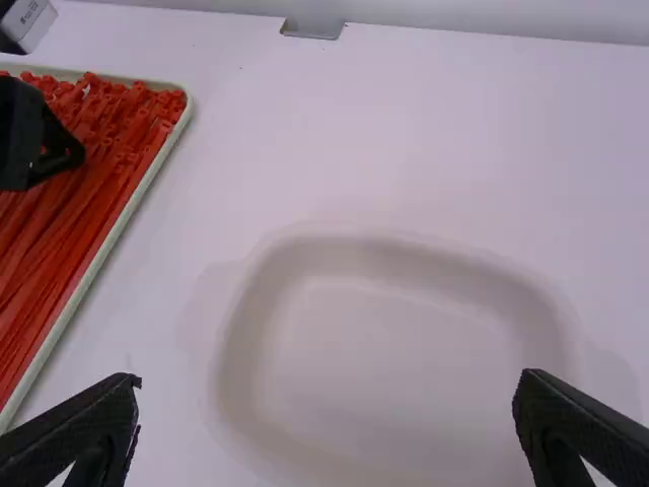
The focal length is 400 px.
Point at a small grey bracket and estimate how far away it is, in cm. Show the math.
Location: (330, 29)
Edges: (281, 27), (342, 30)
Apparent size = sqrt((342 - 281)^2 + (30 - 27)^2) = 61 px
Actual size ≈ 6.7 cm
Depth = focal length * actual size / apparent size = 400 * 6.7 / 61 = 43.9 cm
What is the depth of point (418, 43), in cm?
39.0
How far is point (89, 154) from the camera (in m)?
0.33
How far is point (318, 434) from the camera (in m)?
0.23
